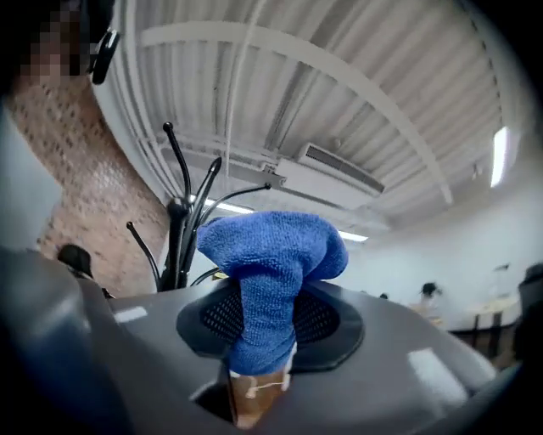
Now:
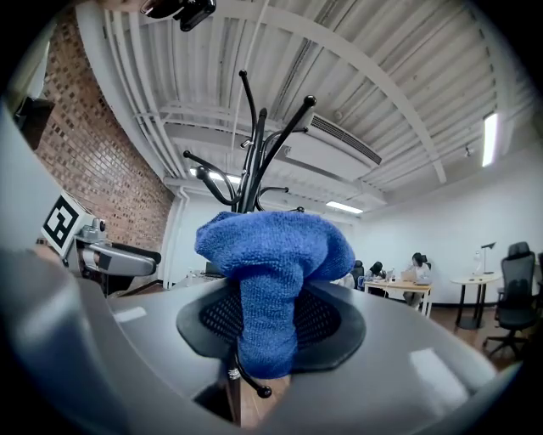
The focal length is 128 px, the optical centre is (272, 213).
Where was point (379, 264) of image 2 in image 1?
[385, 295]
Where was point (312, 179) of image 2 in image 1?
[312, 207]
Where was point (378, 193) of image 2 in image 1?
[382, 219]
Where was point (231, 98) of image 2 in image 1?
[226, 126]
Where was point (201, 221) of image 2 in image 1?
hidden
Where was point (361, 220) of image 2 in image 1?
[365, 247]
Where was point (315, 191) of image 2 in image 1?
hidden
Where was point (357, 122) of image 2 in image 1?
[357, 150]
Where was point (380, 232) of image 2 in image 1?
[385, 260]
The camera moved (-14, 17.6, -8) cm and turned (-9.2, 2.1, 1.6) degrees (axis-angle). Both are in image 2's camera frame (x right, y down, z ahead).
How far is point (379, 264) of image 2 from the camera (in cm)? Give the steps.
Same point in image 1: (385, 295)
Lens distortion: too large to triangulate
Estimated depth ≈ 205.7 cm
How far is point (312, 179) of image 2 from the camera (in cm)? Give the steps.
Same point in image 1: (312, 207)
Lens distortion: small
With the camera's turn undone = (312, 207) rotated by (9.2, -2.1, -1.6) degrees = (307, 185)
Parallax in y = 185 - 179 = 6 px, too small to triangulate
Estimated depth ≈ 289.8 cm
